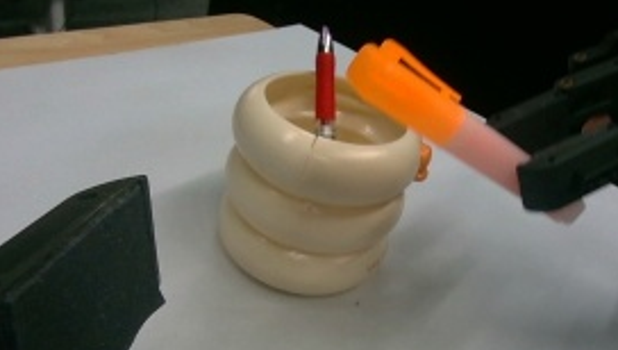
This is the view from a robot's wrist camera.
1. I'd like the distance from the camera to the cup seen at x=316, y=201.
~24 cm
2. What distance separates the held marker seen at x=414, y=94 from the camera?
~16 cm
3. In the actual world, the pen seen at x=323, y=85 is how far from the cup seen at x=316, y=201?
~8 cm
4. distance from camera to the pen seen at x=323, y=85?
~28 cm
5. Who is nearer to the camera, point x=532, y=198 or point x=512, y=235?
point x=532, y=198
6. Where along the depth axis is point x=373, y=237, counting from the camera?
~26 cm
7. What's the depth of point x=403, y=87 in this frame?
~16 cm
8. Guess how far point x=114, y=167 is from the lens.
~34 cm
